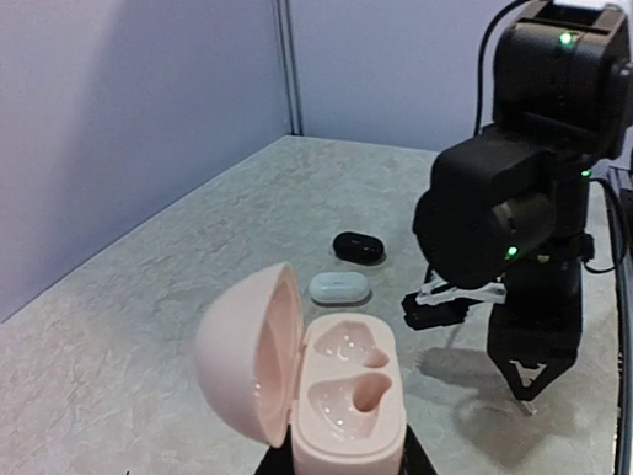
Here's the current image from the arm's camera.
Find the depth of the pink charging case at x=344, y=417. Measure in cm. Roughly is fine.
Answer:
7 centimeters
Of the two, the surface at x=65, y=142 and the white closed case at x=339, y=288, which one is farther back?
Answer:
the surface at x=65, y=142
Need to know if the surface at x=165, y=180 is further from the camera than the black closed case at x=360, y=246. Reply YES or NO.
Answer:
YES
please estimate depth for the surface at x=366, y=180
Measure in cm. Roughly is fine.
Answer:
72 centimeters
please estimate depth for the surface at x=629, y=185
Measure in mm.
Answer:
611 millimeters
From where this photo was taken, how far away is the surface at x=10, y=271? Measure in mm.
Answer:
494 millimeters
